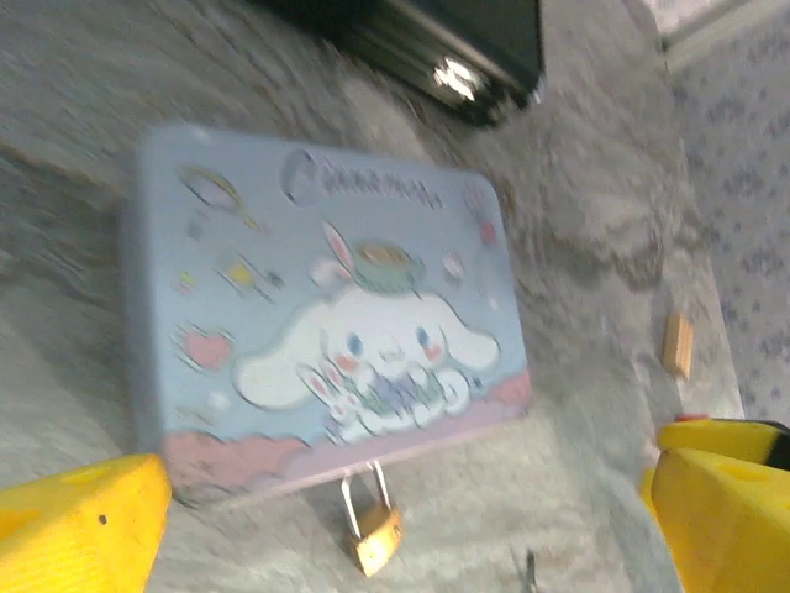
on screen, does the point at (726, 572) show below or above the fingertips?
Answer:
The point at (726, 572) appears below the fingertips in the image.
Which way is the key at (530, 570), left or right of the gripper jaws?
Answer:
Pretty sure it's right.
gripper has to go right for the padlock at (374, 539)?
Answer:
no
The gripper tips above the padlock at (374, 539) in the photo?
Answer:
Yes.
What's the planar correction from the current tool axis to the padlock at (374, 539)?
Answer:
Move the gripper 1.5 centimeters to the left and 13.7 centimeters down.
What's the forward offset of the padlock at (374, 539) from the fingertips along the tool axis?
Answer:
9.3 centimeters from the fingertips.
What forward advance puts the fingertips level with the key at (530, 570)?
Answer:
I'd say 14.3 centimeters.
